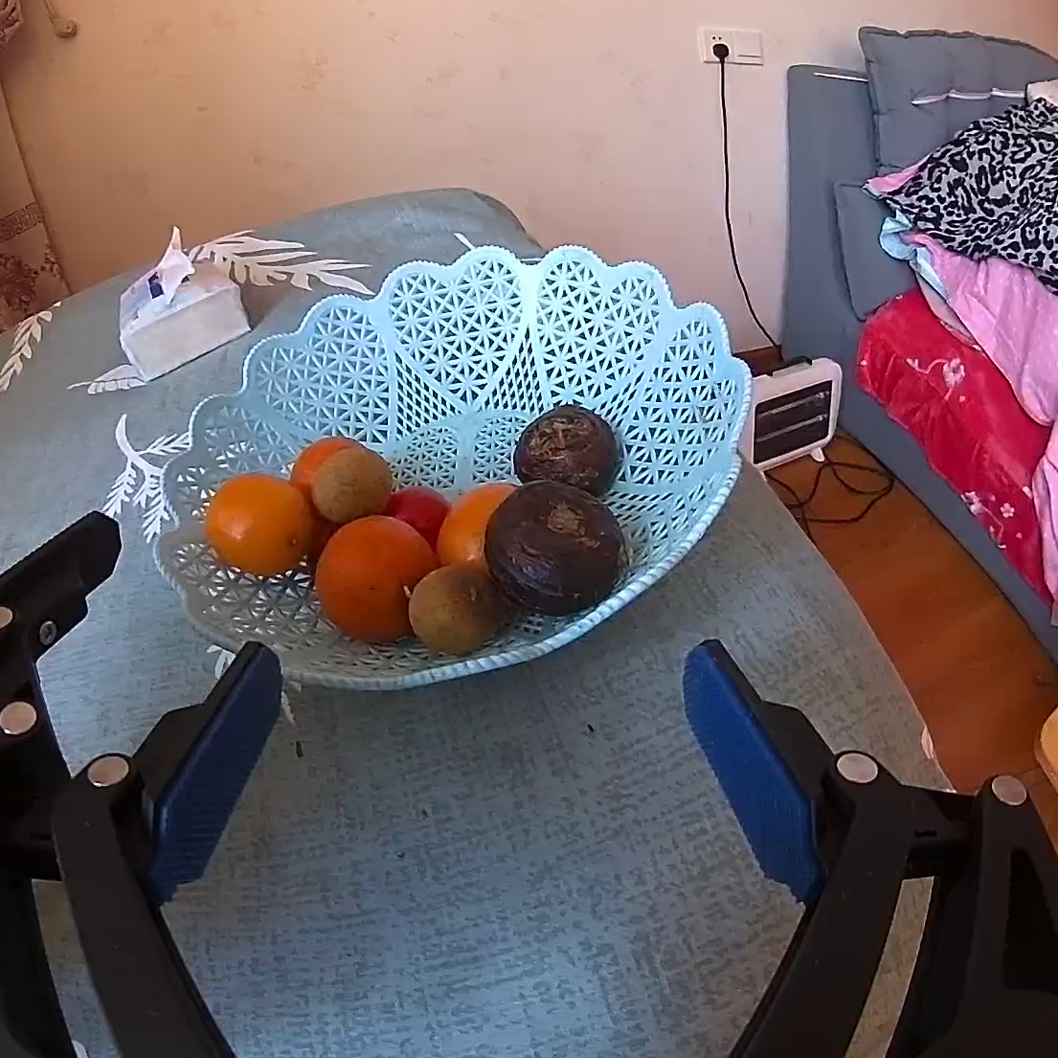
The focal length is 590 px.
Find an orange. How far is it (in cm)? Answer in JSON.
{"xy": [369, 573], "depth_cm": 16.9}
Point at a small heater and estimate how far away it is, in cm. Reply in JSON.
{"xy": [795, 403], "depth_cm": 115.1}
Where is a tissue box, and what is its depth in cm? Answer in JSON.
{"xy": [172, 330], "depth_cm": 37.1}
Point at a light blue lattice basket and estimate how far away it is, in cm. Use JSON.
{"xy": [438, 369], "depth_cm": 28.1}
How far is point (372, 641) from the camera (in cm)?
17.6
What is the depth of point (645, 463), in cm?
21.0
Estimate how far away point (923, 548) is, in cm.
100.2
